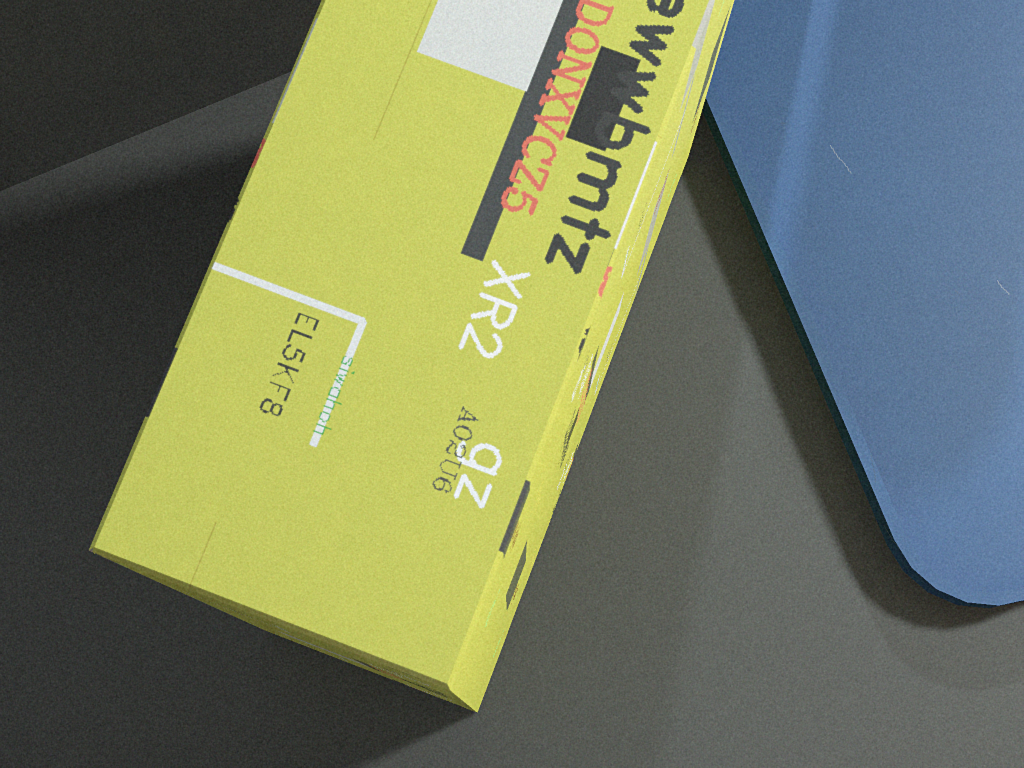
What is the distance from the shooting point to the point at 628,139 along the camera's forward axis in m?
0.31

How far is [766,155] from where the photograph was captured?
0.53 meters

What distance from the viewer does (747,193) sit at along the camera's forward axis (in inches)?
20.31

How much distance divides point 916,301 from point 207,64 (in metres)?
0.20

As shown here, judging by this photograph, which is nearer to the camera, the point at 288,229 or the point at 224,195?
the point at 288,229

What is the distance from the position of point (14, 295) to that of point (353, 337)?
0.813 ft

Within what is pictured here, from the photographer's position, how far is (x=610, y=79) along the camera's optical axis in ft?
1.01

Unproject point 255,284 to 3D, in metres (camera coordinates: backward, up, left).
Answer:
(-0.303, 0.016, 0.041)

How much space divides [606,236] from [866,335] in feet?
0.74

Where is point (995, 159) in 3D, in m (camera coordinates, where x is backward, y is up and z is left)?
(-0.526, 0.062, -0.134)

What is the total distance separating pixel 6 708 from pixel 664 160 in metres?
0.25

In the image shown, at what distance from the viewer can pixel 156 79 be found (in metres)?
0.50

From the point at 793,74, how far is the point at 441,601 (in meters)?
0.28

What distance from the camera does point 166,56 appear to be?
48.9cm

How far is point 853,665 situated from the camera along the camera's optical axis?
0.50m

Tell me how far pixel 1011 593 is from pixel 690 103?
184mm

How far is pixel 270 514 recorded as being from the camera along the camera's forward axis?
0.30m

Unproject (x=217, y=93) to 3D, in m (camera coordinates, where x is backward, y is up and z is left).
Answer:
(-0.527, 0.081, 0.082)

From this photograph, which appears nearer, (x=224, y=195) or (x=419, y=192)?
(x=419, y=192)

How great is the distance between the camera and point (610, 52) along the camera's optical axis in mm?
310

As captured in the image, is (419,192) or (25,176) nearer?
(419,192)
